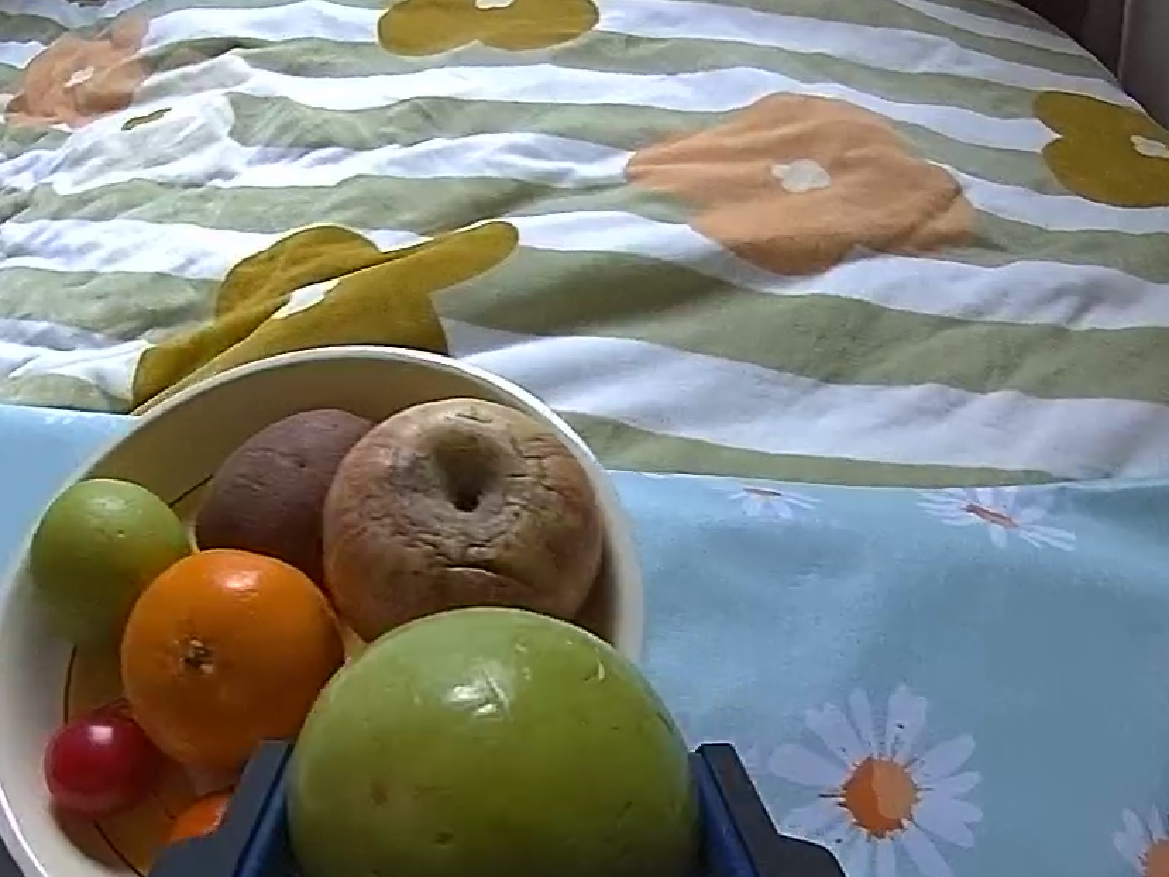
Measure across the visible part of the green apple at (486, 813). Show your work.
True span ≈ 4.9 cm
Opposite edges: (286, 813), (698, 813)
Apparent span = 698 - 286 = 412 px
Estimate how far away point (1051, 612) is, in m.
0.233
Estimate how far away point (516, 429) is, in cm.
21.6
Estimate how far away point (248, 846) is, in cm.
9.3
